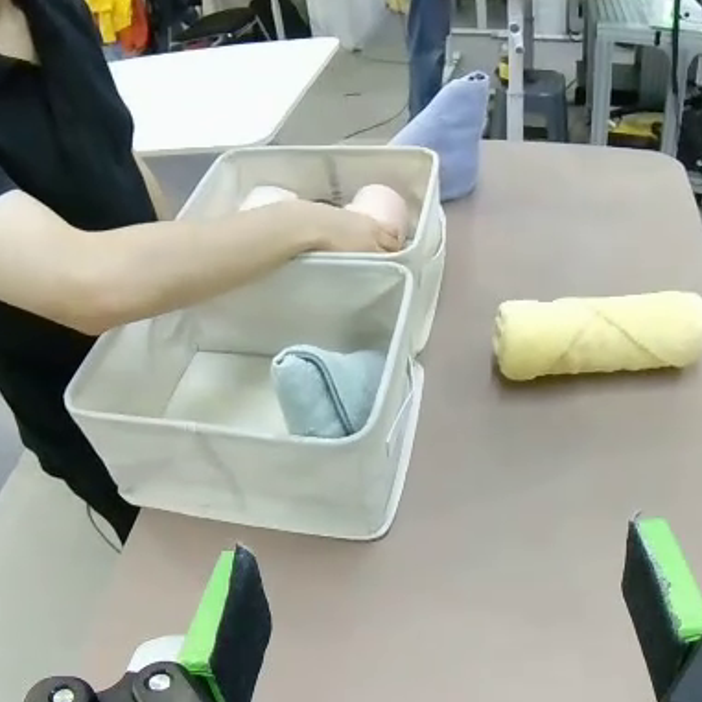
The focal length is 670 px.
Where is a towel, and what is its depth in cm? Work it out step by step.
Pixel: (325, 389)
Opposite edges: (322, 438), (329, 351)
Size in the image = sqrt((329 - 322)^2 + (438 - 351)^2) = 87 px
True size: about 6.6 cm
Distance from the camera = focal length * true size / size in the image = 670 * 6.6 / 87 = 50.8 cm
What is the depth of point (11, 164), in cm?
53.6
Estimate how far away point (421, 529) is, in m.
0.581
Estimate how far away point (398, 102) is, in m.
3.283
